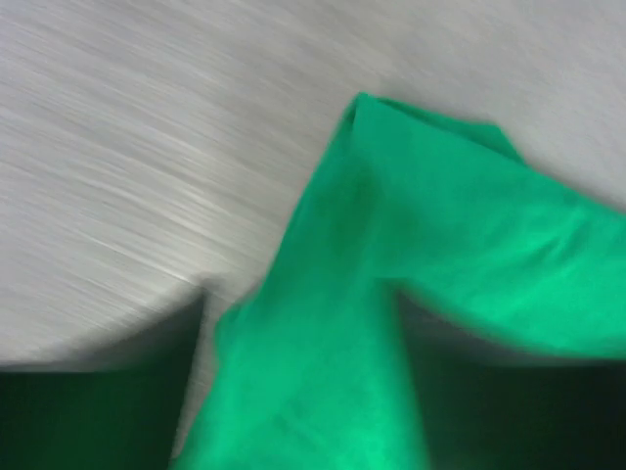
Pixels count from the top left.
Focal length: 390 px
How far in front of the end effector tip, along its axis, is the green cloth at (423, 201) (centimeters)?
4.3 centimeters
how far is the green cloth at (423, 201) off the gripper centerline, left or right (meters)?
0.053 meters right
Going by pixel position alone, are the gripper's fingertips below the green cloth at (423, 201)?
yes
